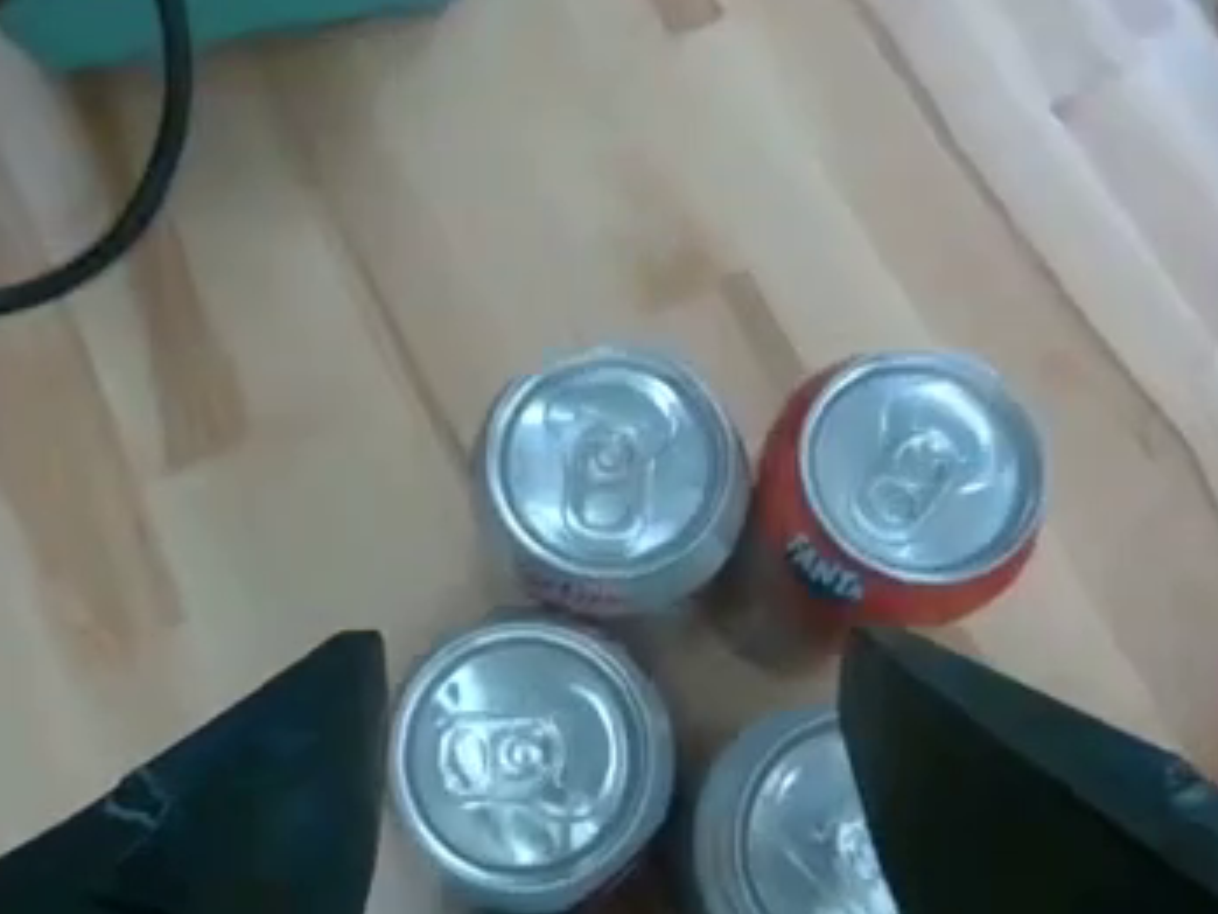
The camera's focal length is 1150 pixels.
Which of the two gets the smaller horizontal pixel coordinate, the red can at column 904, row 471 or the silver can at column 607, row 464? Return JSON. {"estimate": "the silver can"}
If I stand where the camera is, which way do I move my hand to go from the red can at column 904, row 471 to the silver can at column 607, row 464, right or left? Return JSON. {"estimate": "left"}
